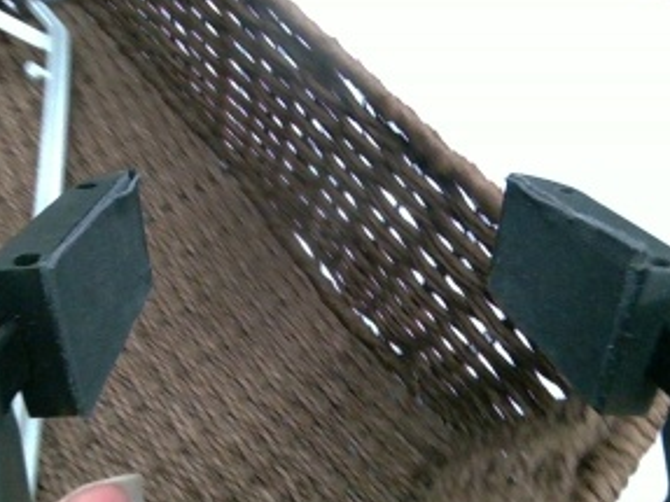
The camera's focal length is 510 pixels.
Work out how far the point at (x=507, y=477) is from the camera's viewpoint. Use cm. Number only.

16.1

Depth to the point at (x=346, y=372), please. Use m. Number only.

0.240

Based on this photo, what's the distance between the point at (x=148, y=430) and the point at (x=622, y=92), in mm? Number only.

439

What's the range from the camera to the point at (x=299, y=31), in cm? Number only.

18.4

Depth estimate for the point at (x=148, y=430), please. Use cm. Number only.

20.3

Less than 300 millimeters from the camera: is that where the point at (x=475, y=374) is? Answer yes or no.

Yes

